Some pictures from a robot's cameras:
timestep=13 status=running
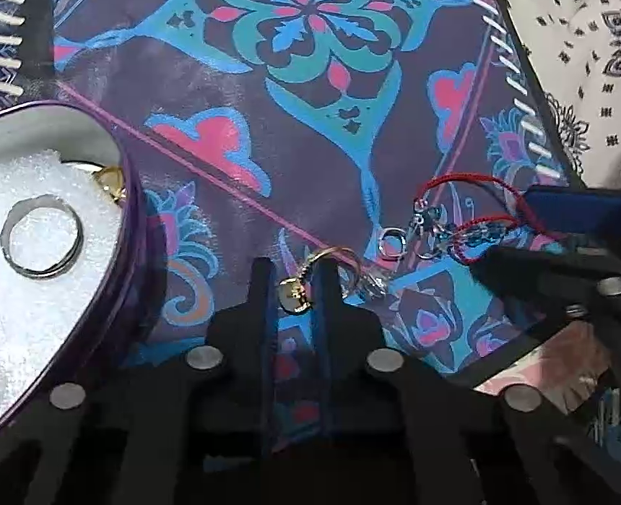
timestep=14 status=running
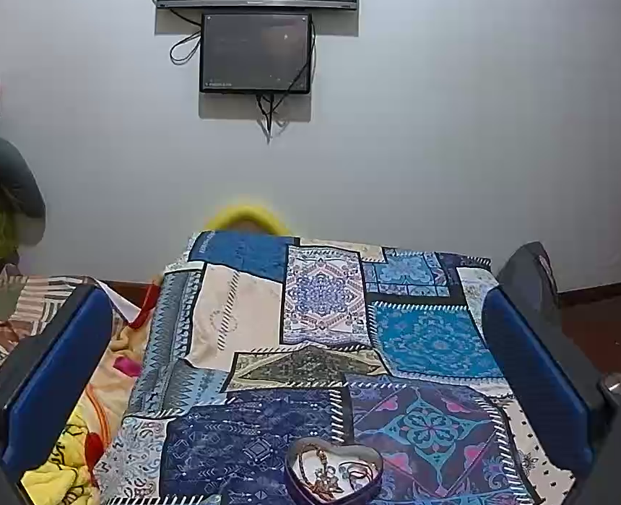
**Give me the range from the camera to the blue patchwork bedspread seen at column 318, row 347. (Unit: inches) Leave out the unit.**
30.0

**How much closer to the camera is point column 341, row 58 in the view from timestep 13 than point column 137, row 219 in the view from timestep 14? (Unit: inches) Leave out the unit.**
61.0

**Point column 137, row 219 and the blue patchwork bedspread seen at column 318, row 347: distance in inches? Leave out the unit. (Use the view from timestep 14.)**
47.3

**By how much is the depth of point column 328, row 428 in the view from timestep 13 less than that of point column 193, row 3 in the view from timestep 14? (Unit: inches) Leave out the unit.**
50.3

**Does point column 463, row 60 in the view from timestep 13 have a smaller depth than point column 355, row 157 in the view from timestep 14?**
Yes.

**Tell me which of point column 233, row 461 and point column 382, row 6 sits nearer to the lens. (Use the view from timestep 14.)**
point column 233, row 461

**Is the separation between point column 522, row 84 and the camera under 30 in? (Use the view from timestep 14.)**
No.

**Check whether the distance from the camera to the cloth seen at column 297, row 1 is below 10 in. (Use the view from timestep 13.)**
Yes.

